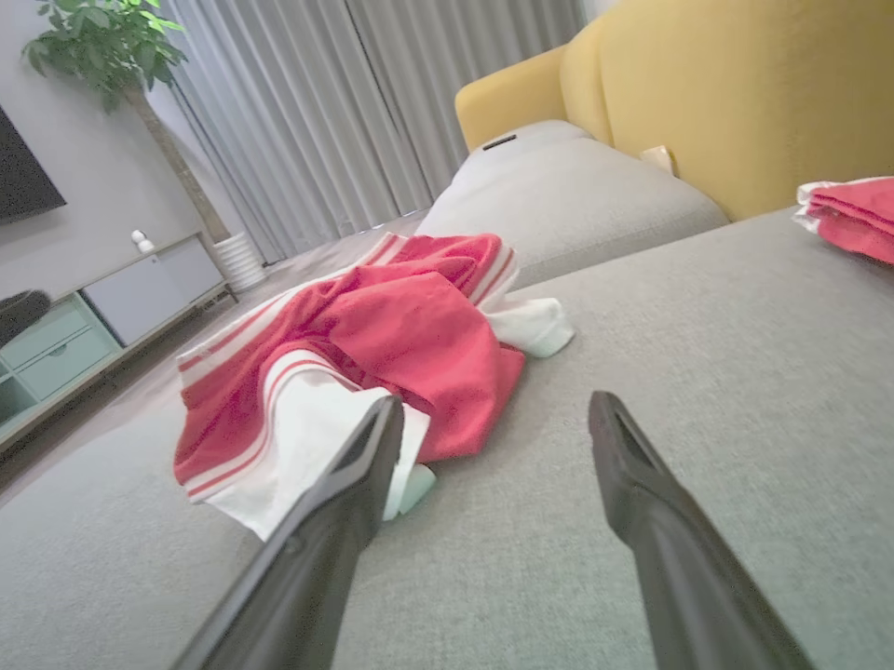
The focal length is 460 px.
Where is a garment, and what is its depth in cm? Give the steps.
Position in the image: (403, 327)
Opposite edges: (191, 498), (505, 295)
Apparent size = sqrt((505 - 191)^2 + (498 - 295)^2) = 374 px
Real size ≈ 22.1 cm
Depth = focal length * real size / apparent size = 460 * 22.1 / 374 = 27.2 cm
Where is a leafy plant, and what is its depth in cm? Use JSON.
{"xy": [105, 45], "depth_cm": 249.4}
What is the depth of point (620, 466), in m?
0.086
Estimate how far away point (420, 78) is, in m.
3.348
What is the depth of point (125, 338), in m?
2.205
